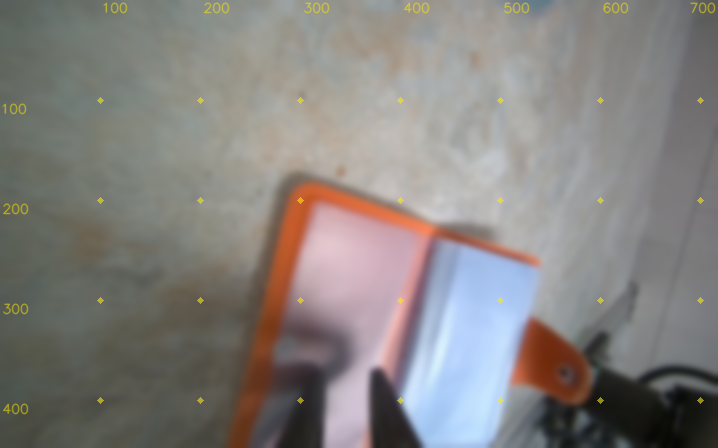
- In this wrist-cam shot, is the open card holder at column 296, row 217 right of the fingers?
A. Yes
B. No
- B
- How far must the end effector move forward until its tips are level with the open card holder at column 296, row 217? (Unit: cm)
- 1.1cm.
